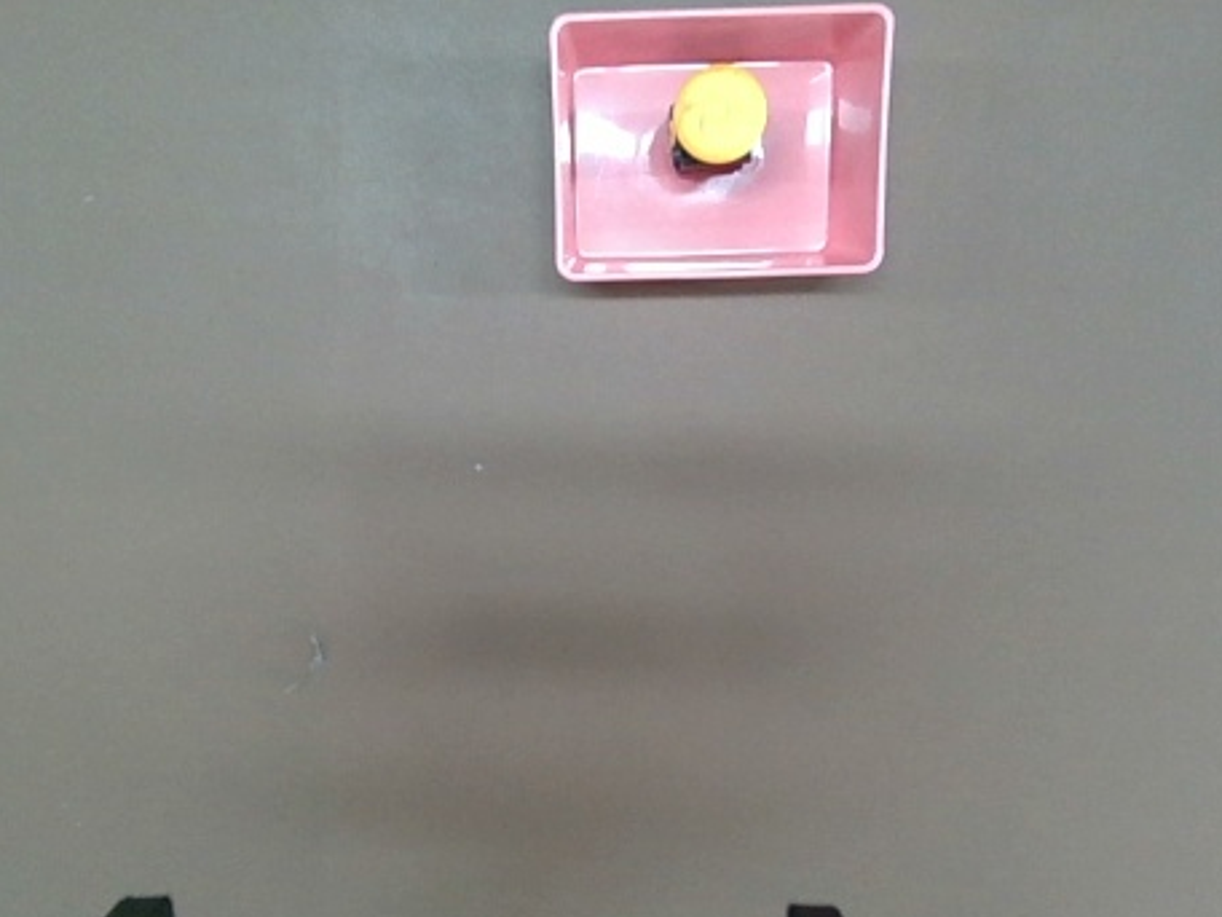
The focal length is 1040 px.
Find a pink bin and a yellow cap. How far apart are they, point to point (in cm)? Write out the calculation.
Pink bin: pixel (805, 207), depth ~ 51.6 cm
Yellow cap: pixel (722, 100), depth ~ 44.7 cm
Gap across the image ~ 5.7 cm
Depth gap = 51.6 - 44.7 = 6.9 cm
Total distance = sqrt(gap across the image**2 + depth gap**2) = sqrt(5.7**2 + 6.9**2) = 8.9 cm
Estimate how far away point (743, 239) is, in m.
0.521
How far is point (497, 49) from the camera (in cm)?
50.0
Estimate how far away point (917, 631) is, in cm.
57.6
